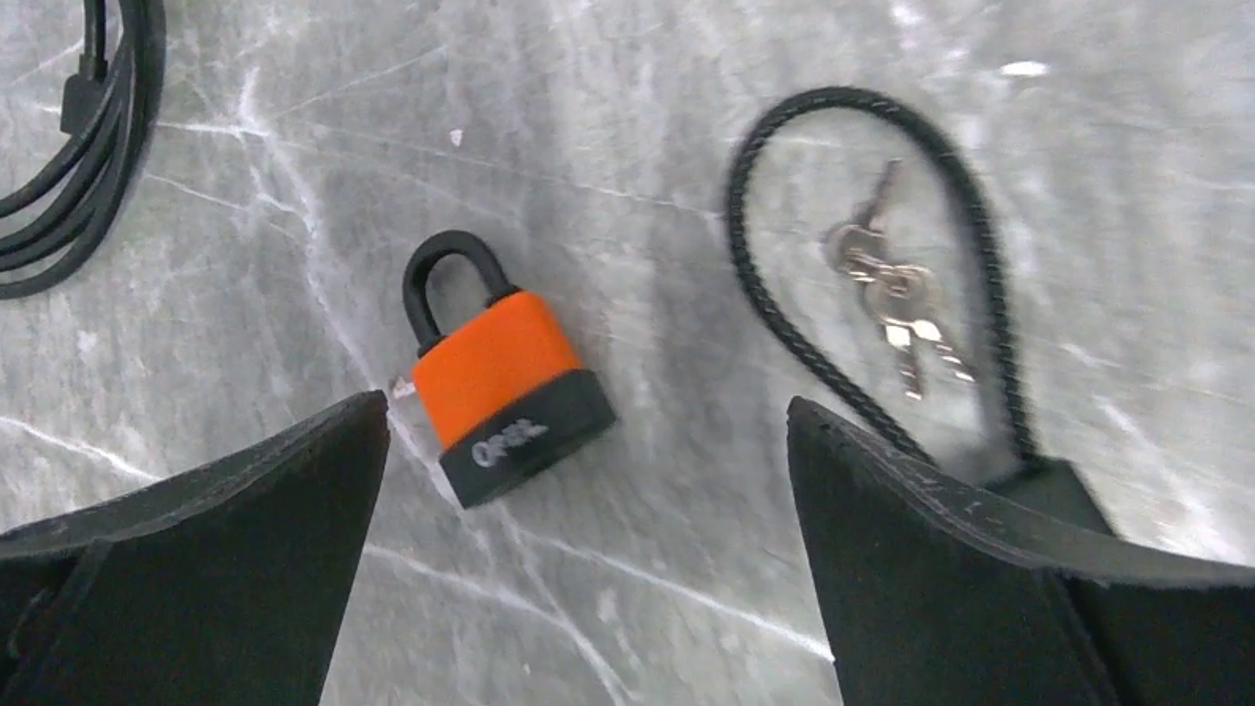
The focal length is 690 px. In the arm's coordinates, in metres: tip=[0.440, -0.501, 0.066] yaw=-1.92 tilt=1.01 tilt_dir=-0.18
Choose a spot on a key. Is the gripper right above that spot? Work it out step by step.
Key: pixel (902, 295)
Where the gripper would land: (617, 409)
Error right in the picture: about 0.070 m
Error up in the picture: about 0.029 m
Picture right, in the arm's axes = (cos(yaw), sin(yaw)) = (cos(-1.92), sin(-1.92)) = (-0.342, -0.940)
Picture up, in the arm's axes = (-sin(yaw), cos(yaw)) = (0.940, -0.342)
Move = error right * picture right + error up * picture up = 0.070 * (-0.342, -0.940) + 0.029 * (0.940, -0.342) = (0.003, -0.076) m
Target = tip + move = (0.440, -0.501) + (0.003, -0.076) = (0.443, -0.577) m
Length of the move = sqrt(0.003^2 + (-0.076)^2) = 0.076 m
Lined up (within 0.02 m)? 0.076 >= 0.02, so no
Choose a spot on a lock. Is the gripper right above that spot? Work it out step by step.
Lock: pixel (510, 393)
Where the gripper would land: (617, 409)
Error right in the picture: about -0.026 m
Error up in the picture: about 0.003 m
Picture right, in the arm's axes = (cos(yaw), sin(yaw)) = (cos(-1.92), sin(-1.92)) = (-0.342, -0.940)
Picture up, in the arm's axes = (-sin(yaw), cos(yaw)) = (0.940, -0.342)
Move = error right * picture right + error up * picture up = -0.026 * (-0.342, -0.940) + 0.003 * (0.940, -0.342) = (0.012, 0.023) m
Target = tip + move = (0.440, -0.501) + (0.012, 0.023) = (0.452, -0.478) m
Length of the move = sqrt(0.012^2 + 0.023^2) = 0.026 m
Lined up (within 0.02 m)? 0.026 >= 0.02, so no
